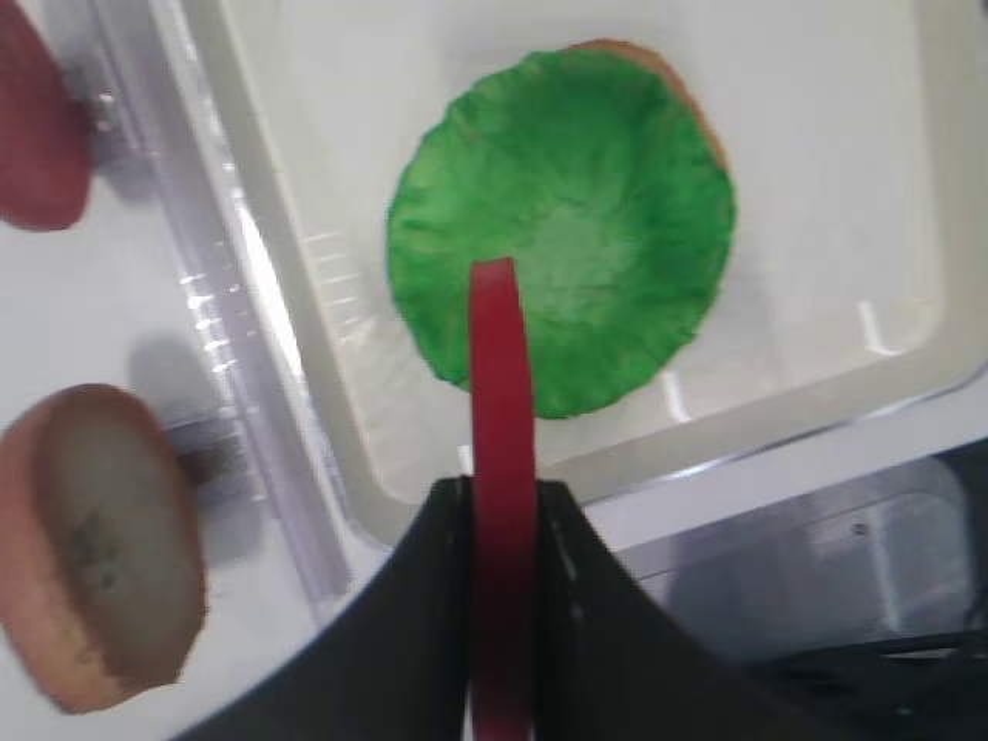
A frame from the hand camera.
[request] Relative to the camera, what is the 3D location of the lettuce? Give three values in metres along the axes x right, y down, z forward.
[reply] 0.028, -0.036, 0.259
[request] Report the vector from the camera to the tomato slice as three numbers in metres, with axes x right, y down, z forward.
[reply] 0.000, 0.009, 0.102
